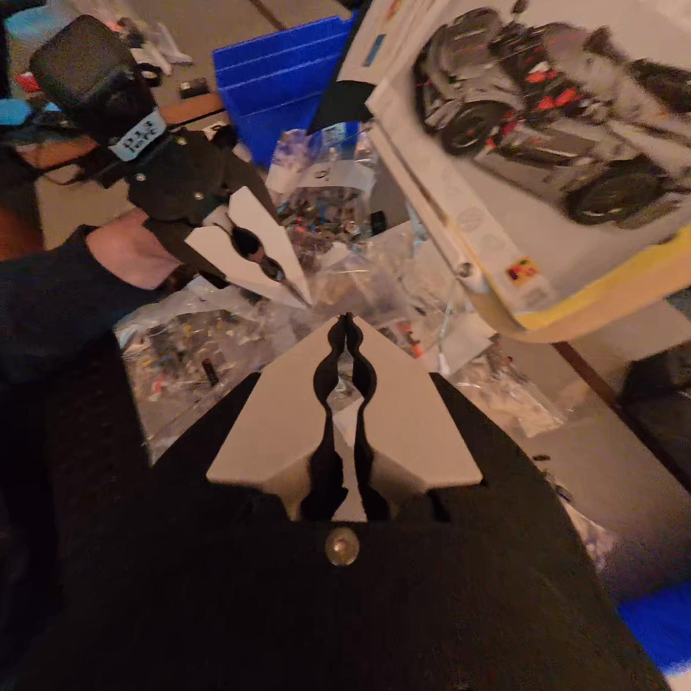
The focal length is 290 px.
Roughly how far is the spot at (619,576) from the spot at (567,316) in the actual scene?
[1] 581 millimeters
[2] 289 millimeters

2

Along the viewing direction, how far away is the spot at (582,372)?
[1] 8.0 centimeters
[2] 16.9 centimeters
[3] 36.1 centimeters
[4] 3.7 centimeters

3

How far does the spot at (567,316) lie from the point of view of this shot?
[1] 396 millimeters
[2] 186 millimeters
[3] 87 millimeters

2

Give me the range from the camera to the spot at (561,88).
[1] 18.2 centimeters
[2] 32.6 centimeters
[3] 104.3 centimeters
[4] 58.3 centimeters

1

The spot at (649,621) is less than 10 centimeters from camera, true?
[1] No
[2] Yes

1

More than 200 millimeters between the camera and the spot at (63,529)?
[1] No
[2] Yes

2

